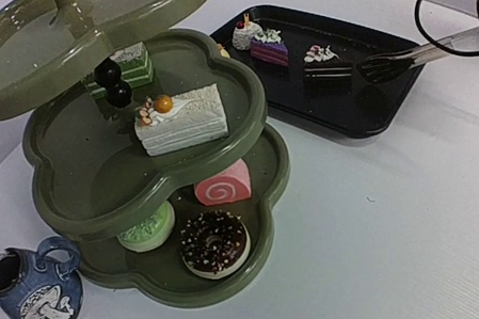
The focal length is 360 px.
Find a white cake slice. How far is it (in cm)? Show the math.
Pixel: (190, 120)
Edge pixels: (135, 132), (223, 108)
Apparent size = √((223 - 135)² + (132 - 108)²) = 91 px
Real size ≈ 6.6 cm
Distance from the camera = focal length · real size / apparent size = 360 · 6.6 / 91 = 26.1 cm
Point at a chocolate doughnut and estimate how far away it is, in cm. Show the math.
Pixel: (217, 240)
Edge pixels: (181, 244), (250, 244)
Apparent size = 250 - 181 = 69 px
Real size ≈ 6.5 cm
Distance from the camera = focal length · real size / apparent size = 360 · 6.5 / 69 = 33.9 cm
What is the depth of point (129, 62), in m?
0.30
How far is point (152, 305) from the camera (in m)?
0.35
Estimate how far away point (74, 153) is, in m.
0.29
